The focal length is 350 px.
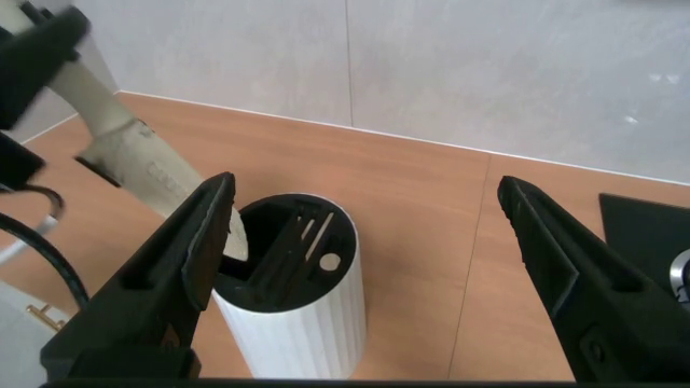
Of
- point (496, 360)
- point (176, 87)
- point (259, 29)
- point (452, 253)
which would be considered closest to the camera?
point (496, 360)

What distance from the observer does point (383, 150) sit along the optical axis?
0.80m

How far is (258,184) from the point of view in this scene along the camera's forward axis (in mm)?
780

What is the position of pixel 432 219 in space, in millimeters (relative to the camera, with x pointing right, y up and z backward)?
(165, -44, -650)

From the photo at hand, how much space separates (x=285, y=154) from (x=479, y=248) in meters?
0.48

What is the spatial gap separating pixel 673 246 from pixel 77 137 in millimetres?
1296

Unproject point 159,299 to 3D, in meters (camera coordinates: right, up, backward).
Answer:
(-0.041, -0.023, -0.078)

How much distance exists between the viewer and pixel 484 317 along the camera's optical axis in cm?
49.5

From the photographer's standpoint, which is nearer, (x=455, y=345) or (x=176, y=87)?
(x=455, y=345)

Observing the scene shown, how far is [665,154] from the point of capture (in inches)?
24.10

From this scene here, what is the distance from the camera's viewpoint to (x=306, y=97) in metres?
0.85

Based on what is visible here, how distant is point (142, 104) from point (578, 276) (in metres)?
1.23

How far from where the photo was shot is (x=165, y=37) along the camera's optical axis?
0.92 meters

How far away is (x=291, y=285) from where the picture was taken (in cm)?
31.9

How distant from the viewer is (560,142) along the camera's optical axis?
0.67 metres

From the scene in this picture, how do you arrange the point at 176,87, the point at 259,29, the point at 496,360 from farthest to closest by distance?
the point at 176,87 → the point at 259,29 → the point at 496,360

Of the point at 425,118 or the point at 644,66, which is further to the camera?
the point at 425,118

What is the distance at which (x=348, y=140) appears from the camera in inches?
32.72

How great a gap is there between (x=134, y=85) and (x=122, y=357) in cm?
126.6

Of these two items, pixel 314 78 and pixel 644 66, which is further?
pixel 314 78

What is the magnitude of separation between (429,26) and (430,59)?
6.1cm

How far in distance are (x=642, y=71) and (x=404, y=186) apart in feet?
1.39

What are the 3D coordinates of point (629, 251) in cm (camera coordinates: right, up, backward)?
(45.0, -8.8, -55.2)
